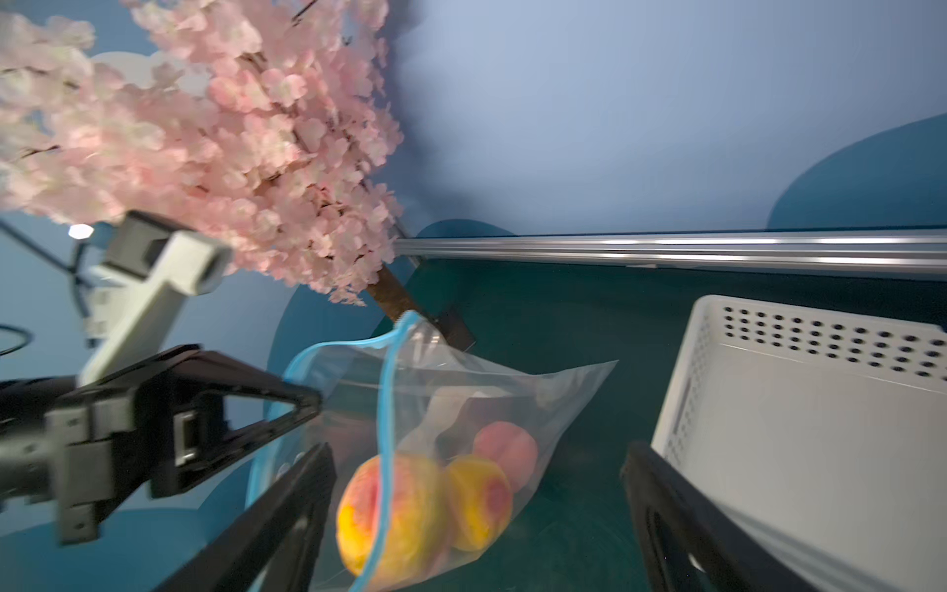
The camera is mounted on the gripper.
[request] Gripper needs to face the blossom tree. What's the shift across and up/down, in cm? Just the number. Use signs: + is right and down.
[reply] (-26.0, -3.0)
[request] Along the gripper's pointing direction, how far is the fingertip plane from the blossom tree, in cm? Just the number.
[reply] 33.4
